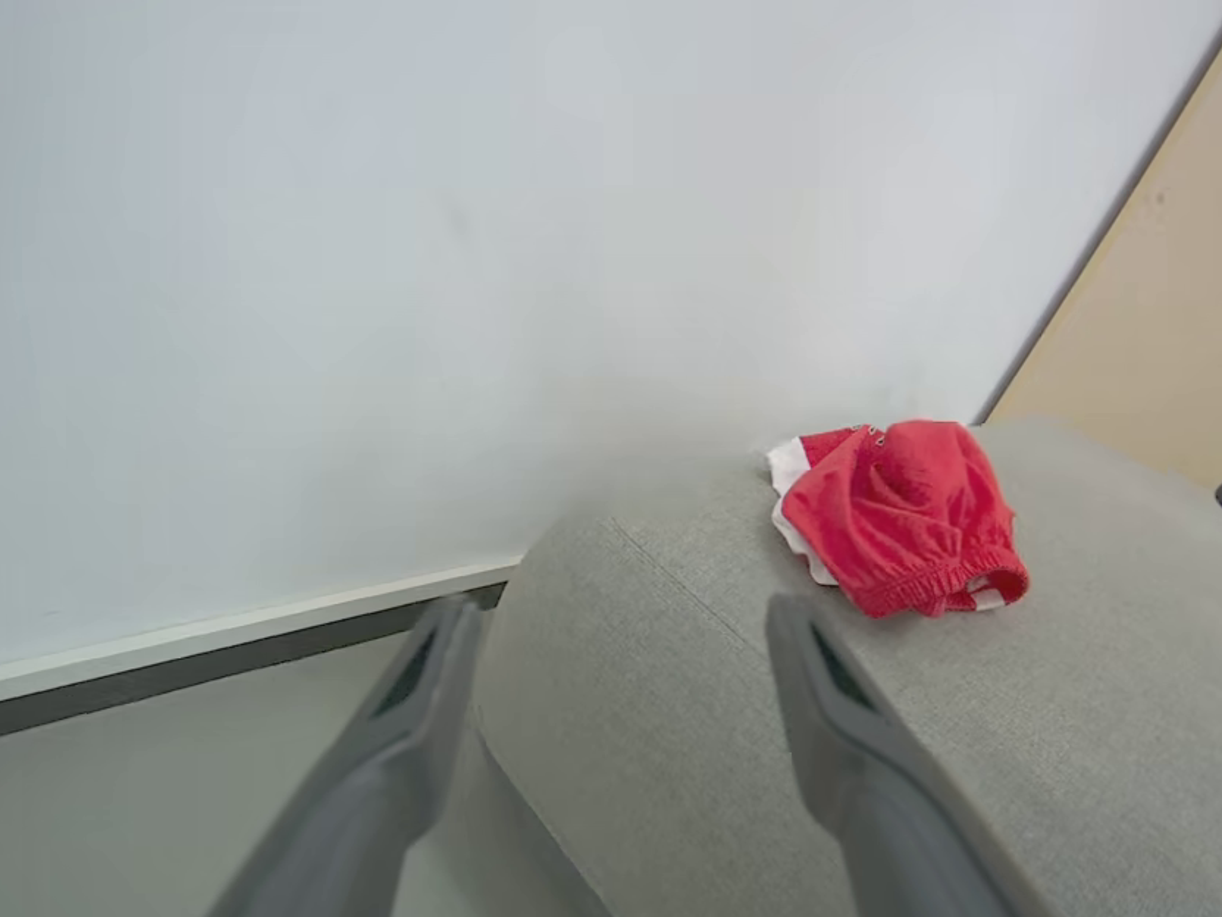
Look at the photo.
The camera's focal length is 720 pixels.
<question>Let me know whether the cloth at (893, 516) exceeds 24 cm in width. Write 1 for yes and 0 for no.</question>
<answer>0</answer>
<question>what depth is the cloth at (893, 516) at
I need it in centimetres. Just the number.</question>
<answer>41.5</answer>
